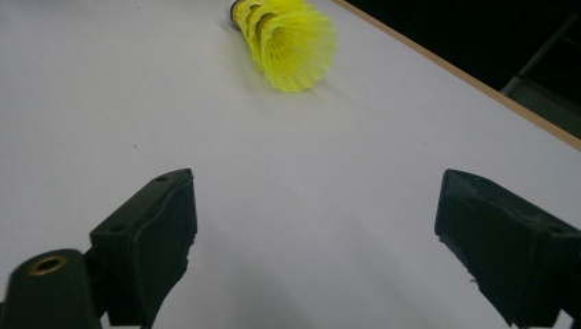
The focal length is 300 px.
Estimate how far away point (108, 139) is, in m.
0.17
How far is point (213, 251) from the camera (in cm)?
13.9
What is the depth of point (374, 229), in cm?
17.2
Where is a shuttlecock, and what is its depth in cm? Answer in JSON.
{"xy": [288, 36], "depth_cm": 25.9}
